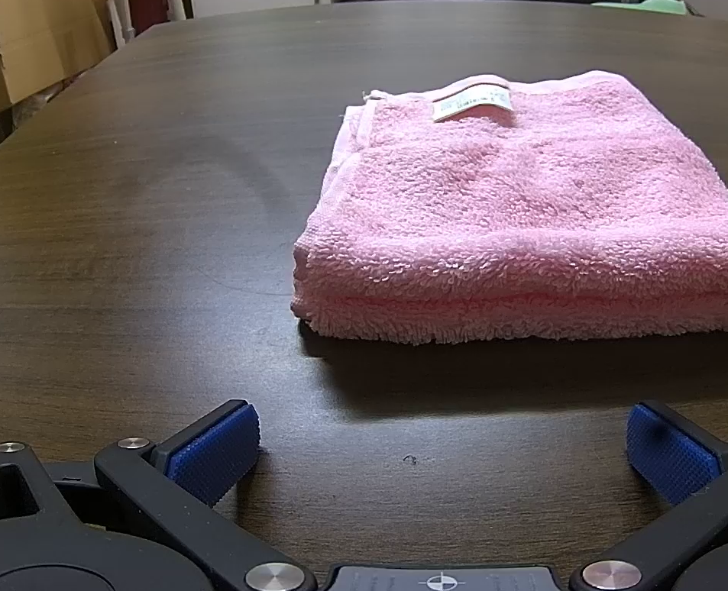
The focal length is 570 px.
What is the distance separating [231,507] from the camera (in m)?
0.15

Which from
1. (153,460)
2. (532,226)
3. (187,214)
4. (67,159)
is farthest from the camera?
(67,159)

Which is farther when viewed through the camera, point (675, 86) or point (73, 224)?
point (675, 86)

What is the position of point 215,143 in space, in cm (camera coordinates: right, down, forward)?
(-9.0, -8.8, 32.3)

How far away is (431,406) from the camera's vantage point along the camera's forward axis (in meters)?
0.17

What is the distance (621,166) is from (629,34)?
1.146 feet

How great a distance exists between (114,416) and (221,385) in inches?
1.52

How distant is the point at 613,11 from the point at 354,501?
61.9 centimetres

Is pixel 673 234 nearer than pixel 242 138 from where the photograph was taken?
Yes

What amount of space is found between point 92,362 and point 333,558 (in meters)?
0.12

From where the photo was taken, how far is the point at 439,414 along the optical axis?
165 millimetres

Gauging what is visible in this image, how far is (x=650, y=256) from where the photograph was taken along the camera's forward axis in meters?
0.16

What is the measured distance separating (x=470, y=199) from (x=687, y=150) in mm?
105

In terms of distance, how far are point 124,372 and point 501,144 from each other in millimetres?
173

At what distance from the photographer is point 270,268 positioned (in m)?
0.23

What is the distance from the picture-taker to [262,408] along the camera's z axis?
173mm

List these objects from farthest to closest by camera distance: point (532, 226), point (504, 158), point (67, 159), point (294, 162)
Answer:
point (67, 159) → point (294, 162) → point (504, 158) → point (532, 226)

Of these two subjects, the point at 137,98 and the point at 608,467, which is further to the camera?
the point at 137,98

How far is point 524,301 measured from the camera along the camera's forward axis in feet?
0.56

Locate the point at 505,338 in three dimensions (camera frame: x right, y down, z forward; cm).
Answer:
(4.7, 1.4, 18.5)

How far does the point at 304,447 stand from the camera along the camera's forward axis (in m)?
0.16

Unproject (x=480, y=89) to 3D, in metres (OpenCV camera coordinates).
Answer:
(0.058, -0.106, 0.276)

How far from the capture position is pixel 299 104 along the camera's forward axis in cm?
35.9
